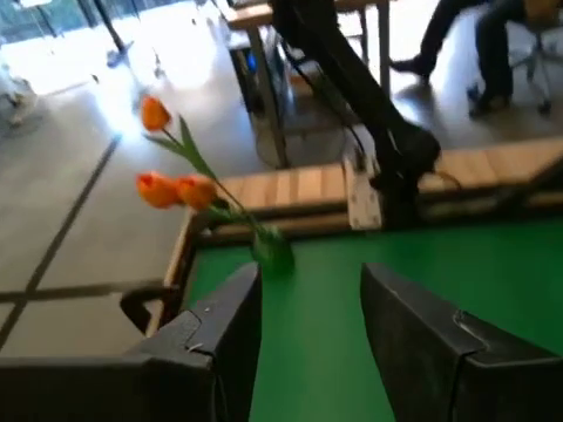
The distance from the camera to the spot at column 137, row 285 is 71 in.
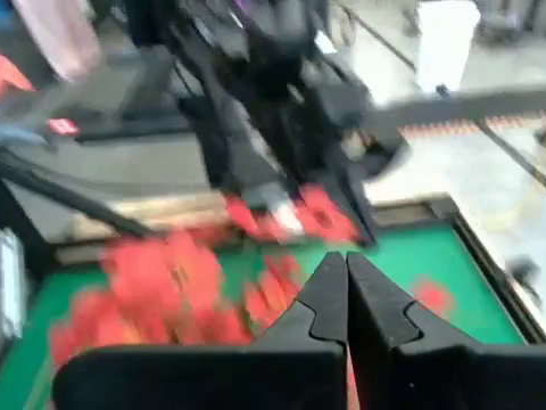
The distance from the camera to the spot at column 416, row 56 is 153 in.
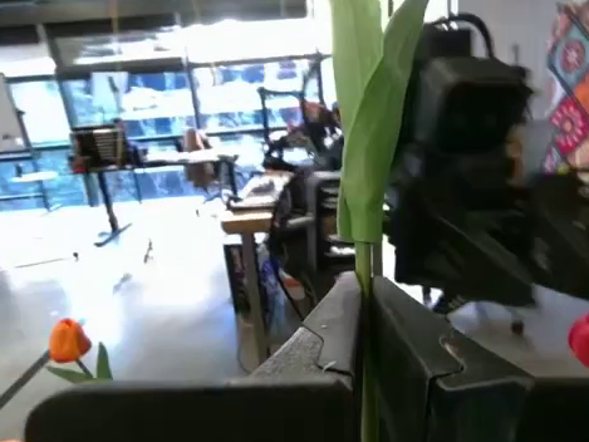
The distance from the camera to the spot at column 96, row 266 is 146 in.
